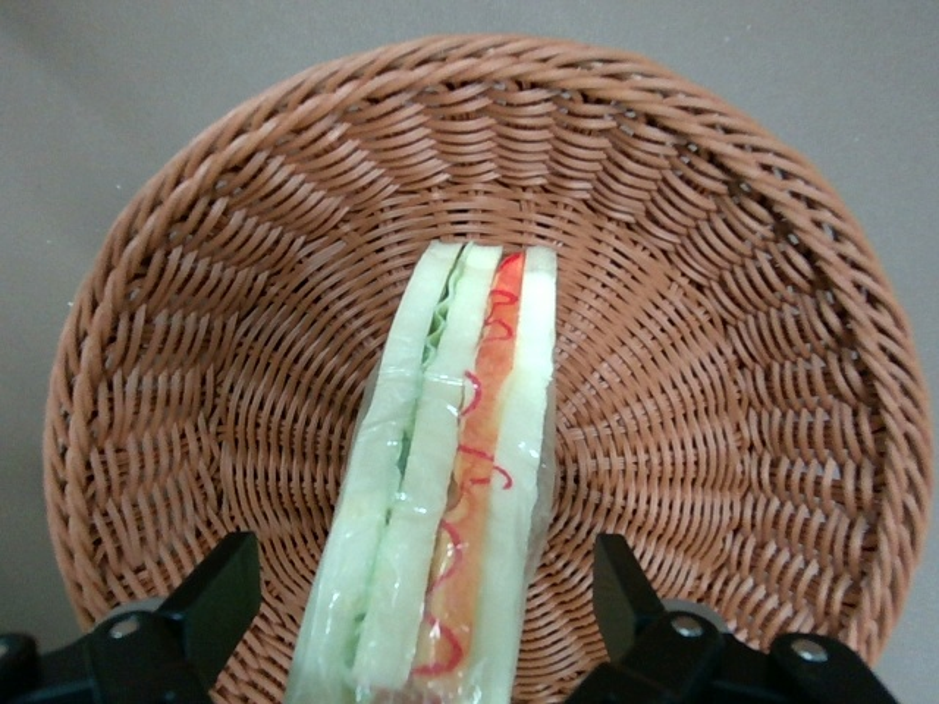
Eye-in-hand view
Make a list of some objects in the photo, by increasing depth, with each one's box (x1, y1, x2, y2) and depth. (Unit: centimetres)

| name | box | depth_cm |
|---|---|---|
| wrapped sandwich | [286, 242, 556, 704] | 13.6 |
| brown wicker basket | [45, 35, 932, 703] | 22.5 |

